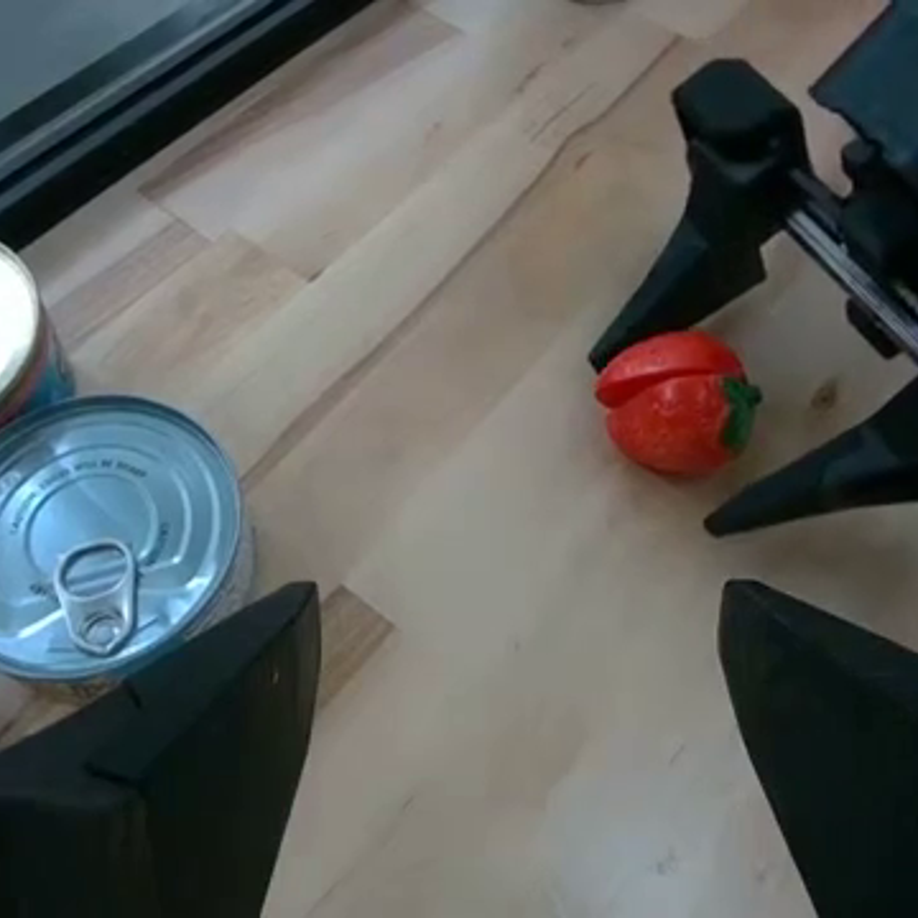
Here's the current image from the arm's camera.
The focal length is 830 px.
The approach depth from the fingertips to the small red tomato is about 0.148 m.
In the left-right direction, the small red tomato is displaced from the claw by 0.059 m to the right.
